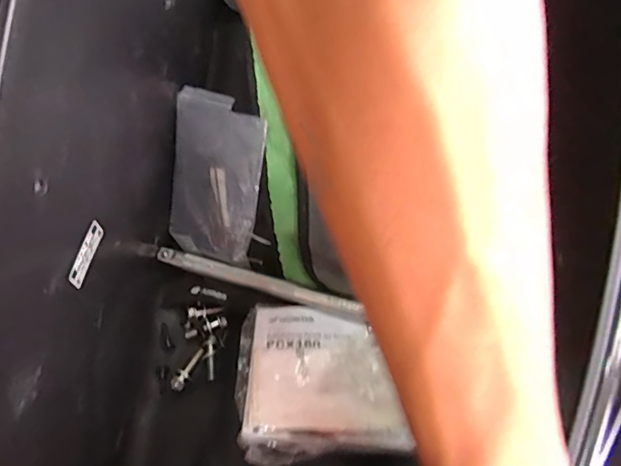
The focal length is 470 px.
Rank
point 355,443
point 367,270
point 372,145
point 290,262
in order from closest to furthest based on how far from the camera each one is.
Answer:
point 372,145
point 367,270
point 355,443
point 290,262

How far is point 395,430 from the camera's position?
1.059 ft

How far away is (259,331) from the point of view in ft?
1.224

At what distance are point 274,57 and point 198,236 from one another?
30.6 centimetres

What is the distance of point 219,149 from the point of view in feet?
1.263

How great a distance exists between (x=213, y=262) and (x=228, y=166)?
8.5 cm

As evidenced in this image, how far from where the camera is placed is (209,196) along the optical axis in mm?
402

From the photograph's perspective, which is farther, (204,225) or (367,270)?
(204,225)

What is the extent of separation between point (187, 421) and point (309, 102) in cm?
34.5

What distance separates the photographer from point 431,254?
0.384 ft

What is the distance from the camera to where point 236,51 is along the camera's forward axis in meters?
0.378

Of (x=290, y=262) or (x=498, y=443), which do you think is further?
(x=290, y=262)

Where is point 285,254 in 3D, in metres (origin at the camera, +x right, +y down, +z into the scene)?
(-0.020, 0.018, 0.384)

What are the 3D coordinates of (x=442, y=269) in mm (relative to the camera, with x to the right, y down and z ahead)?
(33, 9, 118)

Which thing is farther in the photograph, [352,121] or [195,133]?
[195,133]

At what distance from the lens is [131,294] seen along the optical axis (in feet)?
1.384

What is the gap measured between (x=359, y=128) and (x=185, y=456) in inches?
14.09

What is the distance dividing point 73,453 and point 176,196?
22.4 cm

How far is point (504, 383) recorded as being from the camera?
0.129m

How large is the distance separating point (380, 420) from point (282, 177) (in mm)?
190

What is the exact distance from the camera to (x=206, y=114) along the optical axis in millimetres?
381

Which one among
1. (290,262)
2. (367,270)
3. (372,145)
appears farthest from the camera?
(290,262)

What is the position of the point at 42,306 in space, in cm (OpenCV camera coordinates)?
(-22.9, 6.3, 40.8)
